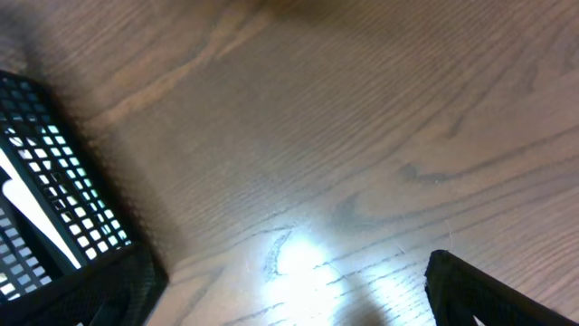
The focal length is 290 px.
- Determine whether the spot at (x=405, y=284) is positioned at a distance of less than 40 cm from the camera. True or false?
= true
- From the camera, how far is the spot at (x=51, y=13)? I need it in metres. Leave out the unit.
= 0.291
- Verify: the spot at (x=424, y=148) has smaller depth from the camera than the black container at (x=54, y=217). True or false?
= false
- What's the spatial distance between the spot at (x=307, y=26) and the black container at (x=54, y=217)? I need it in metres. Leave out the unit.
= 0.267
